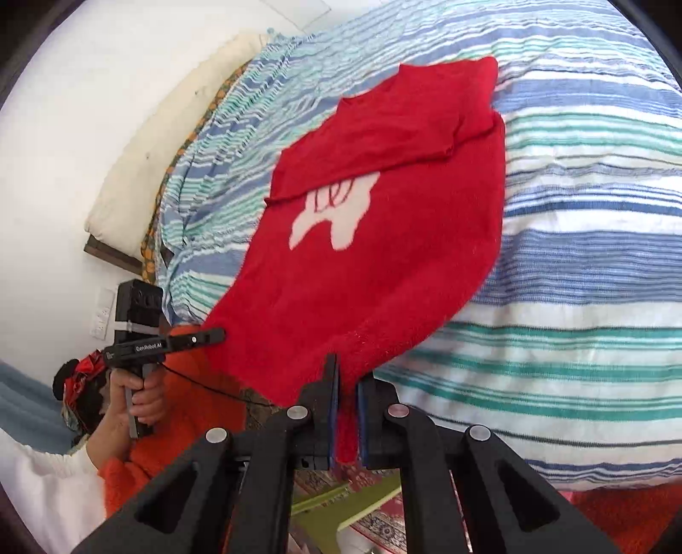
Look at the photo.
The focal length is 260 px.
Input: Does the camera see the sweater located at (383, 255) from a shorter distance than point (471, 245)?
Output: no
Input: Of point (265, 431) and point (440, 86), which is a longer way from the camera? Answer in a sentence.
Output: Point (440, 86) is further.
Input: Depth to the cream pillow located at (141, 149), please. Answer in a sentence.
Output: It's roughly 82.0 cm from the lens.
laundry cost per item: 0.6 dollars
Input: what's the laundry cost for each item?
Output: 0.6 dollars
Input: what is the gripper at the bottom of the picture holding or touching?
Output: it has the near edge of the red knitted garment between its black jaws.
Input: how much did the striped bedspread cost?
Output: can't tell from the photo
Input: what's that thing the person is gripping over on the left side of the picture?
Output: it's a black hand-held gripper device with a pistol-style handle.
